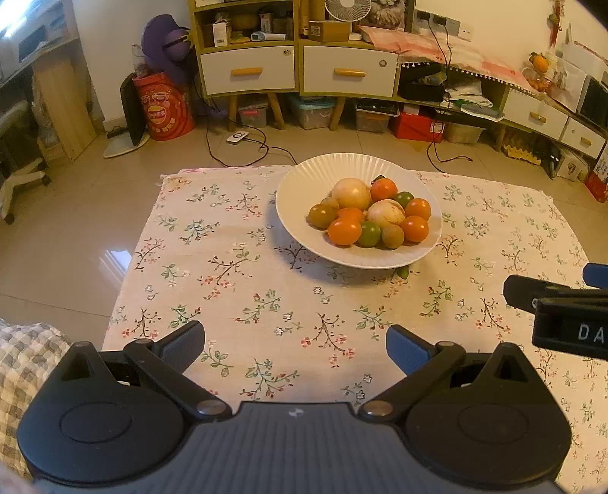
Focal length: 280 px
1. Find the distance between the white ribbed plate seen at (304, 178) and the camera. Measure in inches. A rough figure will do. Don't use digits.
fifteen inches
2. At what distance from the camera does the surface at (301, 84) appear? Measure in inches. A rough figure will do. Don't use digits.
thirty-seven inches
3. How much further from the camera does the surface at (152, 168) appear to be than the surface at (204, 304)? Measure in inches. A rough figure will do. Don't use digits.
twenty-nine inches
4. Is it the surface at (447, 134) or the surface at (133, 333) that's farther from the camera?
the surface at (447, 134)
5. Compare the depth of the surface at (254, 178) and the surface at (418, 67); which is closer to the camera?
the surface at (254, 178)
